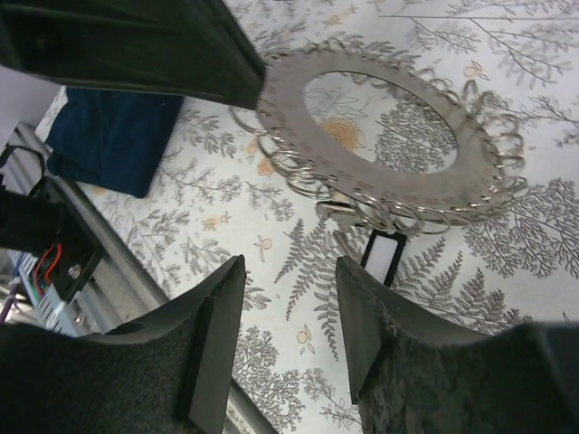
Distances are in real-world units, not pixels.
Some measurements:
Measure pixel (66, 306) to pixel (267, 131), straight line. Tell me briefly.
Approximately 34.4 cm.

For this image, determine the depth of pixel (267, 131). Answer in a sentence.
It's about 15.2 cm away.

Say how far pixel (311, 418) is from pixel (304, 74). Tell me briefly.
Looks like 20.1 cm.

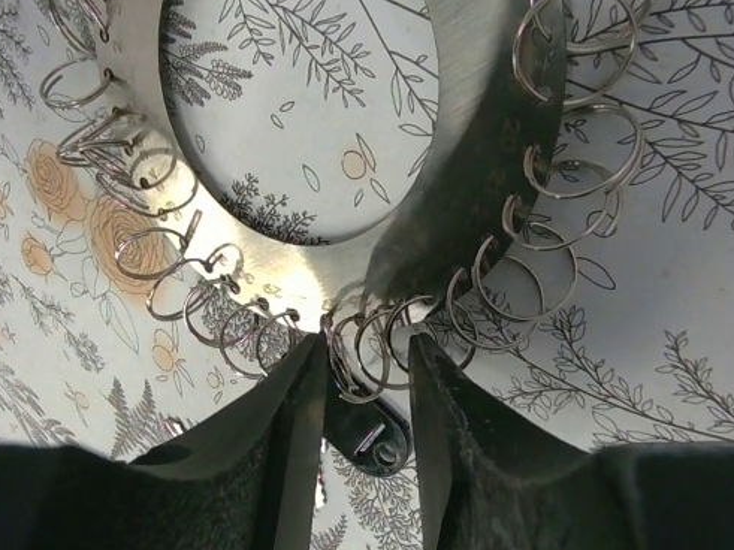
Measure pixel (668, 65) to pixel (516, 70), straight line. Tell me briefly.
Approximately 2.9 cm.

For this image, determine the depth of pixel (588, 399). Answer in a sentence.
It's about 14.1 cm away.

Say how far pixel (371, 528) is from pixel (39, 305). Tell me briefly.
Looks like 16.6 cm.

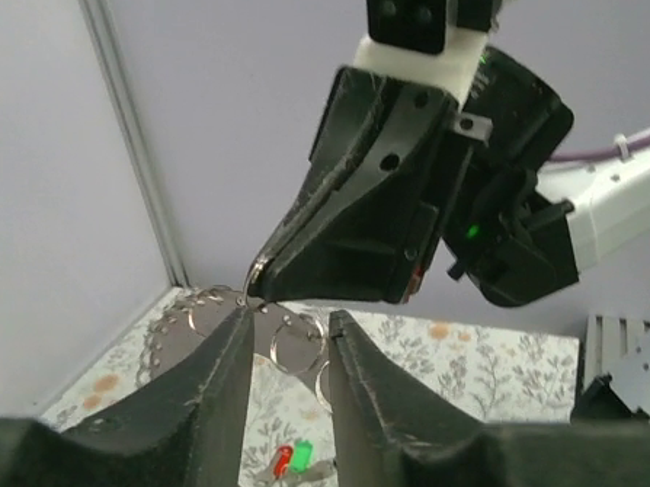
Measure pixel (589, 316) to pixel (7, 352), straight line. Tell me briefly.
Approximately 84.5 cm.

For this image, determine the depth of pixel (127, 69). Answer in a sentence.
It's about 92.2 cm away.

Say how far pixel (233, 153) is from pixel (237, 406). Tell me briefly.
Looks like 85.4 cm.

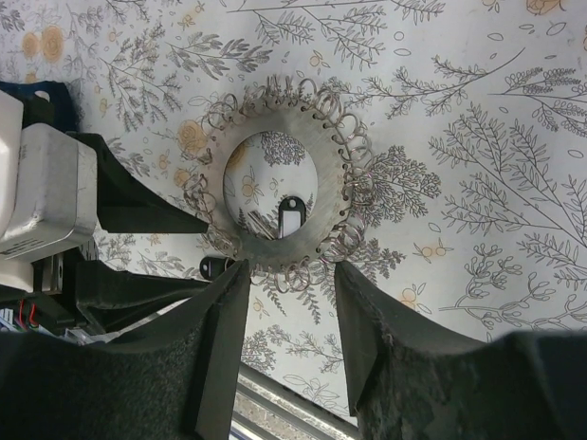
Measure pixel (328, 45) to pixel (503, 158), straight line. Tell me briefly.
Approximately 14.5 cm.

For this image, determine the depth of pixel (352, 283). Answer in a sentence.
It's about 11.6 cm away.

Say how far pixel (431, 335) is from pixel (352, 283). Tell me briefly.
Looks like 4.2 cm.

